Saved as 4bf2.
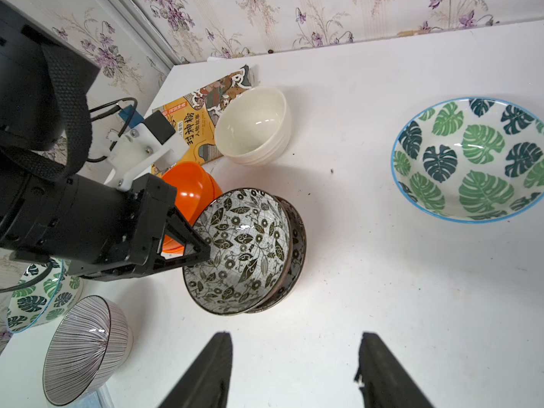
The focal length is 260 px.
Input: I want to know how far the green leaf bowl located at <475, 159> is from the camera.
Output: About 9.9 in
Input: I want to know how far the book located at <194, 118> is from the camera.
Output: About 20.2 in
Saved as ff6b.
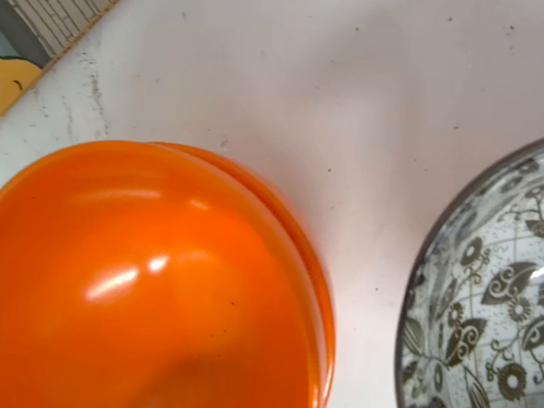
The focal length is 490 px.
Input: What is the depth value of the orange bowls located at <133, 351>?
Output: About 7.8 in
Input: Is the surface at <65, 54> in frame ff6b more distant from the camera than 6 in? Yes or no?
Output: Yes
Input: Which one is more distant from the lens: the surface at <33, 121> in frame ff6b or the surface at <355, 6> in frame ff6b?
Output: The surface at <33, 121> in frame ff6b
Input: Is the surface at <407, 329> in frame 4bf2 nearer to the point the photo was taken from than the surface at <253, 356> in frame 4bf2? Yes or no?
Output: Yes
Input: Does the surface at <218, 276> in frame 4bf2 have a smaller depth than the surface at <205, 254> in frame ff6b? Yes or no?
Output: No
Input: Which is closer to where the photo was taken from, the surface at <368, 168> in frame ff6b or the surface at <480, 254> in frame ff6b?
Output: The surface at <480, 254> in frame ff6b
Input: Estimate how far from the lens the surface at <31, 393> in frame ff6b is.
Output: About 7.1 in
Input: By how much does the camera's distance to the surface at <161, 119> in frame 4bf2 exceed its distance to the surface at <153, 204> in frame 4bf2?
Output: About 2.0 in
